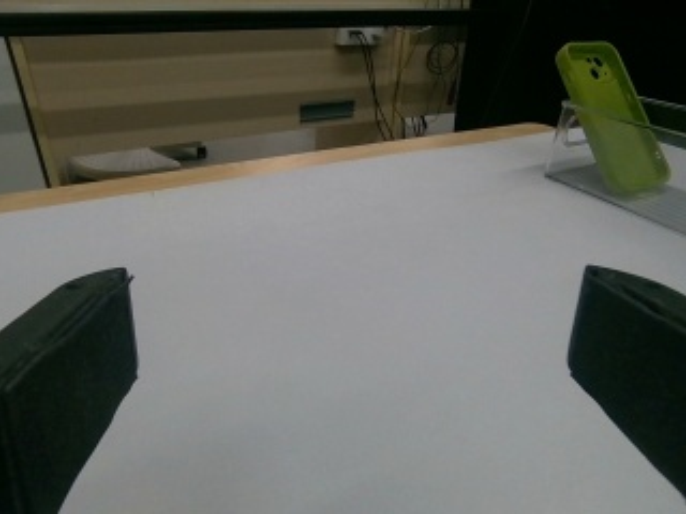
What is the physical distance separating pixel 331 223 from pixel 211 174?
0.630ft

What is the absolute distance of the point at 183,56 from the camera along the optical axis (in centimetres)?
128.4

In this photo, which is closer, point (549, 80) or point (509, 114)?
point (549, 80)

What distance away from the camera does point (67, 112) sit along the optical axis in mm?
1210

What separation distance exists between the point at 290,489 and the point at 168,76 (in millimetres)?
1358

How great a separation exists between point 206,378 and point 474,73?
1597mm

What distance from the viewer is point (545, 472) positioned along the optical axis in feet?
0.632

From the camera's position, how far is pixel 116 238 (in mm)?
328

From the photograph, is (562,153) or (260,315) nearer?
(260,315)

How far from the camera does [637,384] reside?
0.273 ft

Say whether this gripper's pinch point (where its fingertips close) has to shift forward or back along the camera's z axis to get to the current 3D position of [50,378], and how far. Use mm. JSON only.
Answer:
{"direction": "back", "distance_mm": 52}

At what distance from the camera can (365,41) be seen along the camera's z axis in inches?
60.10

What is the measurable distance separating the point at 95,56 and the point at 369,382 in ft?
4.280

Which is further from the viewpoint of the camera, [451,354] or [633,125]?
[633,125]

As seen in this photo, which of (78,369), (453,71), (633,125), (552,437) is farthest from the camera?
(453,71)

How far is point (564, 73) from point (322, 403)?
41.1 cm

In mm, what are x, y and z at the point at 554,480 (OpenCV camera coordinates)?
(82, 88, 190)

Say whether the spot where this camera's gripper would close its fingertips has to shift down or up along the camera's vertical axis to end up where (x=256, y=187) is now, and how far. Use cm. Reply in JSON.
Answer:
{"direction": "up", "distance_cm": 7.1}

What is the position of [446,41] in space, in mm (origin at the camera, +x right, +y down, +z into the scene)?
(367, -770, 1698)

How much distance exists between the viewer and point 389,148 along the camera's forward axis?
599 mm

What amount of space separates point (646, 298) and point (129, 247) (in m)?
0.312

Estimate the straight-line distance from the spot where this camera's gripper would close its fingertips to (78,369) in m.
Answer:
0.061

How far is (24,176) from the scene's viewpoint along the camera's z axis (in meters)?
1.210

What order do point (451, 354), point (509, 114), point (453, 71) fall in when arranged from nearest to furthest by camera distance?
point (451, 354) < point (509, 114) < point (453, 71)

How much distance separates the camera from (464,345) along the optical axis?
25.5cm

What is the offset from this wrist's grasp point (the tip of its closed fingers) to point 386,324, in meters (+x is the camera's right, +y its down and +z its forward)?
(0.025, 0.031, 0.152)

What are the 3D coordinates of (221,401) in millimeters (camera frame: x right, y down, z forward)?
(-56, 67, 210)
